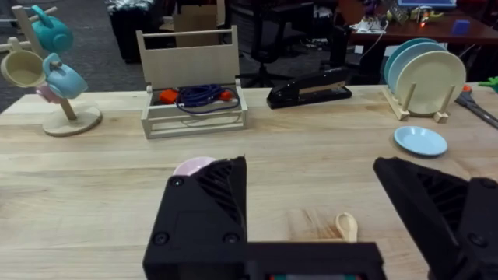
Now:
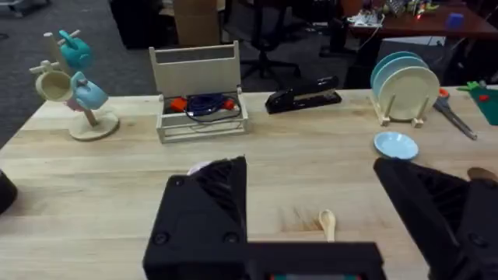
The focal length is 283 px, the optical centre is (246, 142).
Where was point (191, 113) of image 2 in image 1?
[182, 104]
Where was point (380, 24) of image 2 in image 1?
[383, 31]
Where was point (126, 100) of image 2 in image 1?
[112, 96]
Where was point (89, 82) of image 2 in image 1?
[63, 65]
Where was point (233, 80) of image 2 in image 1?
[230, 70]
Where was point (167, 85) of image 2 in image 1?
[156, 74]
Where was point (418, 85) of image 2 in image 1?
[441, 72]
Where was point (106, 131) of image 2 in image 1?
[85, 125]
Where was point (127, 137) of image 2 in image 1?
[109, 132]
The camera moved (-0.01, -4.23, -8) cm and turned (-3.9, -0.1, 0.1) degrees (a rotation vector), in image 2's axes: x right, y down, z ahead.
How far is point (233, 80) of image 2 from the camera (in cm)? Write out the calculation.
Match in image 1: (230, 70)
Lens distortion: small
Without the rotation = (230, 70) rotated by (3.9, 0.1, -0.1) degrees = (230, 49)
Shift in y = 49 - 80 = -31 px
Pixels from centre = 49 - 142 = -93 px
Depth = (focal length × move down - pixels from centre × move ahead) / shift = (283 × (-4.23) - (-93) × (-8)) / (-31) = (-1197.09 - 744) / (-31) = -1941.09 / (-31) = 62.6 cm
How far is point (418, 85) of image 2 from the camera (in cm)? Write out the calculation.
Match in image 1: (441, 72)
Lens distortion: small
Without the rotation = (441, 72) rotated by (3.9, 0.1, -0.1) degrees = (445, 51)
Shift in y = 51 - 85 = -34 px
Pixels from centre = 51 - 142 = -91 px
Depth = (focal length × move down - pixels from centre × move ahead) / shift = (283 × (-4.23) - (-91) × (-8)) / (-34) = (-1197.09 - 728) / (-34) = -1925.09 / (-34) = 56.6 cm
